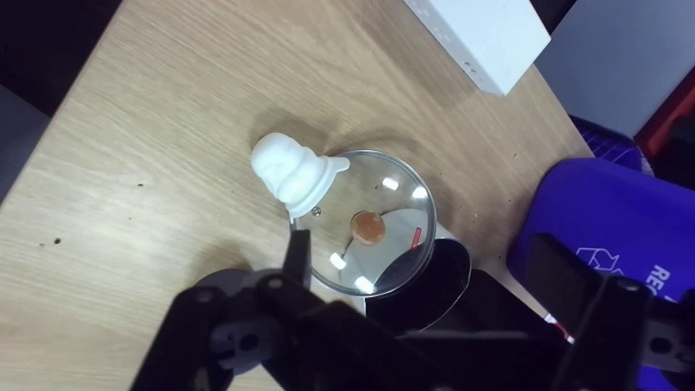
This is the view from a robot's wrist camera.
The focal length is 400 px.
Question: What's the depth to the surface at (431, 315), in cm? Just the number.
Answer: 56.0

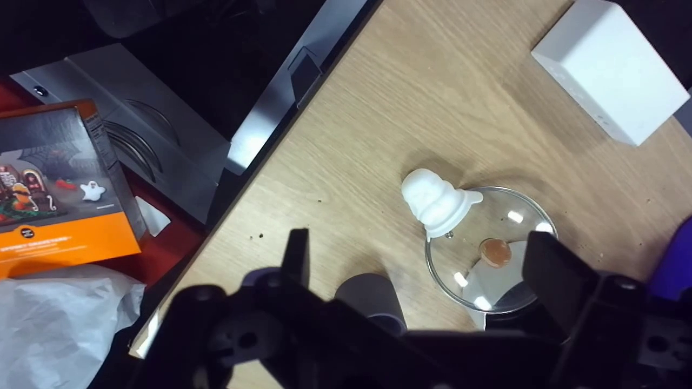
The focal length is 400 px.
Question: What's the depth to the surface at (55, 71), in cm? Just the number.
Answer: 74.0

